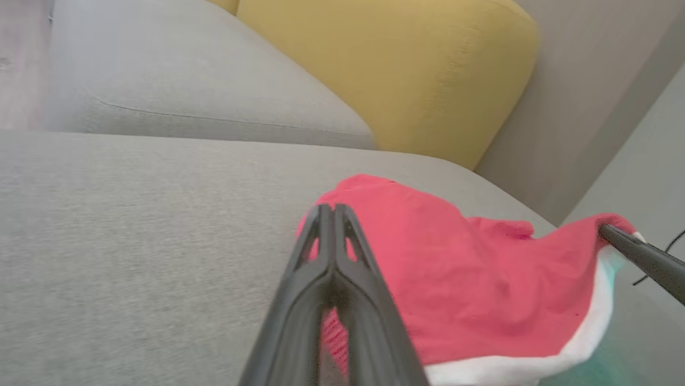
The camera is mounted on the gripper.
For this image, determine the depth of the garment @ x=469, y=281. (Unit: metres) Depth: 0.24 metres.
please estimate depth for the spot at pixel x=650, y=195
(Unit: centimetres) It's roughly 88 centimetres from the lens.
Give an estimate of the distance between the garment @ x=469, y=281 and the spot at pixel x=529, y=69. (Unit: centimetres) Roughly 76 centimetres in a straight line.
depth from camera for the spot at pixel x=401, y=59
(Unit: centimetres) It's roughly 78 centimetres from the lens.
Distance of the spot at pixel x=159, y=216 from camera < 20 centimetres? no
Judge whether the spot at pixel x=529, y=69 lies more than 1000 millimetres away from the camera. no
